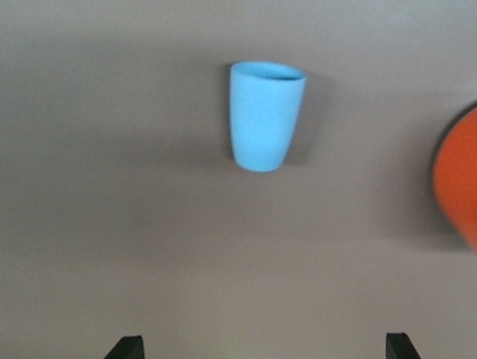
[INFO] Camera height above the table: 47.2 cm
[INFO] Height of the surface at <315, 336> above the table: 0.0 cm
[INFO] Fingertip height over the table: 34.8 cm
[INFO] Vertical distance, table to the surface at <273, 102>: 6.4 cm
